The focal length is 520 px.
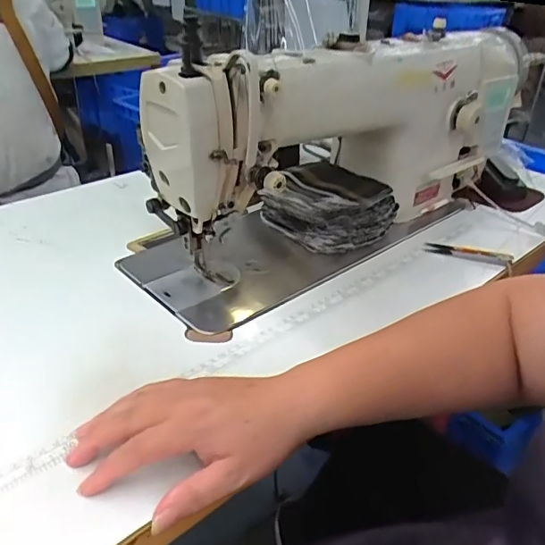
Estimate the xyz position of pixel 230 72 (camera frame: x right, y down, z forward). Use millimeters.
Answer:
(-36, -172, 448)

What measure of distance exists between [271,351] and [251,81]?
0.239 m

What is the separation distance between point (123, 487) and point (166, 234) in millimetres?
352

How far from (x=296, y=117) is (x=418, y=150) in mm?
225

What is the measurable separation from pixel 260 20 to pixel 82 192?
41.9 cm

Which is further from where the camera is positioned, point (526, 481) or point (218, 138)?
point (218, 138)

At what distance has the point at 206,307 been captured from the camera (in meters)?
0.544

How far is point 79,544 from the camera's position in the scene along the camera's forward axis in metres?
0.322

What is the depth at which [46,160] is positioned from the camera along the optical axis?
1063mm

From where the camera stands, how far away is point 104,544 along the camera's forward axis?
1.062 feet

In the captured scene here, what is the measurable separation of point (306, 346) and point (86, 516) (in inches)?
9.60

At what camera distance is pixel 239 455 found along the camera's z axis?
34.3 cm

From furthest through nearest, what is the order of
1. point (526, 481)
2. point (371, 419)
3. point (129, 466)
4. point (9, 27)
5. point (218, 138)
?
point (9, 27) > point (218, 138) > point (371, 419) > point (129, 466) > point (526, 481)

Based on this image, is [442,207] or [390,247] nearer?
[390,247]

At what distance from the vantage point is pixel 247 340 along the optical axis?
19.31 inches

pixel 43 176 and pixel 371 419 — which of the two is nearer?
pixel 371 419

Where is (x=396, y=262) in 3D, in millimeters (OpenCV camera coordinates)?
(147, -12, 620)

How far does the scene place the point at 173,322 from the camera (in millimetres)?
519

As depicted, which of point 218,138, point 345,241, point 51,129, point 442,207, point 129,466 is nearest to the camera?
point 129,466

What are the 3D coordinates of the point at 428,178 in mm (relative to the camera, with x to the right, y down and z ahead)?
(213, -129, 713)

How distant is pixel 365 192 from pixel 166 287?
0.886 ft

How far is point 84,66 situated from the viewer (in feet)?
4.441

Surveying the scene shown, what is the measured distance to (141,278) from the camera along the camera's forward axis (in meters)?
0.571
